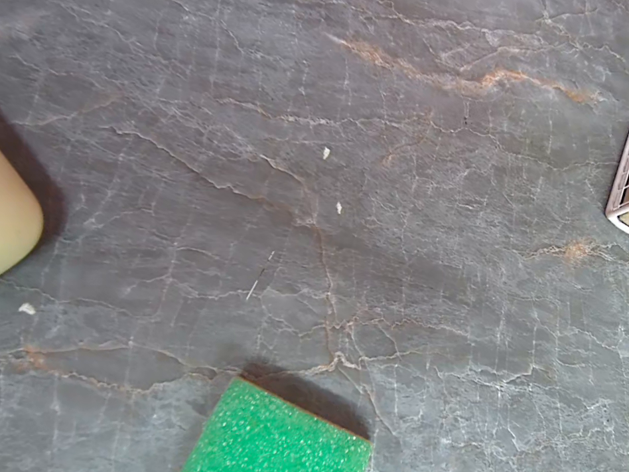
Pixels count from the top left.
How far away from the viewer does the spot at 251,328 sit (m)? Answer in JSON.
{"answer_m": 0.228}
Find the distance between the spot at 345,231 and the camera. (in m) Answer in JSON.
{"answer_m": 0.241}
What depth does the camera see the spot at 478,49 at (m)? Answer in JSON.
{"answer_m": 0.272}
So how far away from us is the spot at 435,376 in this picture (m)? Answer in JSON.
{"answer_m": 0.223}
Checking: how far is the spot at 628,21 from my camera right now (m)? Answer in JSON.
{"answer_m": 0.284}
